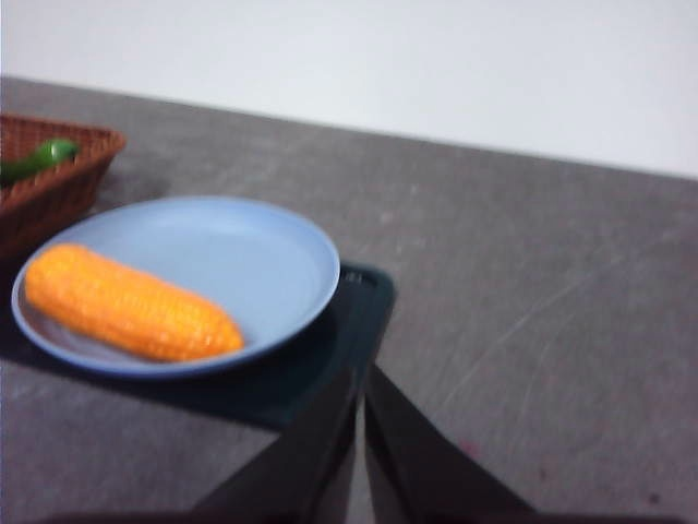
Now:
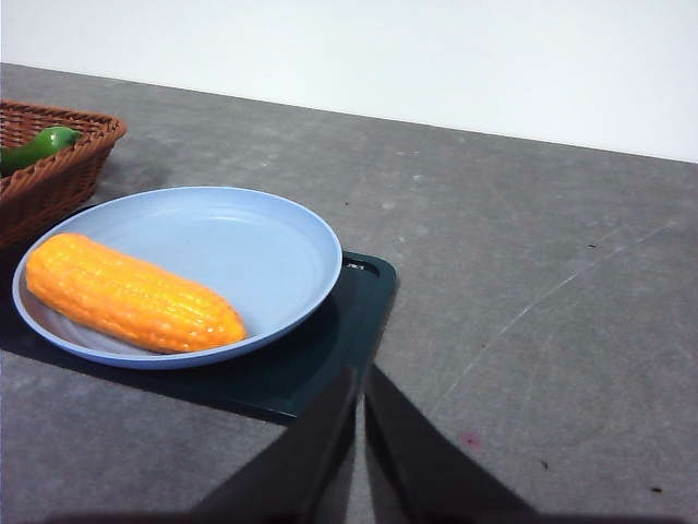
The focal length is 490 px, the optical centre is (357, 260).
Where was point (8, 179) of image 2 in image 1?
[8, 191]
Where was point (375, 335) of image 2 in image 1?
[373, 345]
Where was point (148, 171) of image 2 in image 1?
[148, 183]
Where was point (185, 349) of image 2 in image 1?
[184, 359]
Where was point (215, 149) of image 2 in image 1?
[214, 161]
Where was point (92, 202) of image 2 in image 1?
[91, 213]
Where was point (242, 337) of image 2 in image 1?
[240, 347]
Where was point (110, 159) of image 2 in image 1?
[110, 171]
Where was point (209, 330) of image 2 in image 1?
[208, 340]
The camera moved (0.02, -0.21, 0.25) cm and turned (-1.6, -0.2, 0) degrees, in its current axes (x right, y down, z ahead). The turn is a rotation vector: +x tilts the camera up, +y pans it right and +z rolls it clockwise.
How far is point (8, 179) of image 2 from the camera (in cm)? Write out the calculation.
In image 1: (8, 191)
Lens distortion: small
Without the rotation = (8, 191) rotated by (1.6, 0.2, 0) degrees = (9, 177)
Parallax in y = 177 - 179 = -2 px, too small to triangulate
Depth by eye ≈ 32.1 cm
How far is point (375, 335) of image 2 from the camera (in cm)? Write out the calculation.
In image 1: (373, 345)
Lens distortion: small
Without the rotation = (373, 345) rotated by (1.6, 0.2, 0) degrees = (375, 331)
Parallax in y = 331 - 335 = -4 px, too small to triangulate
Depth by eye ≈ 30.5 cm
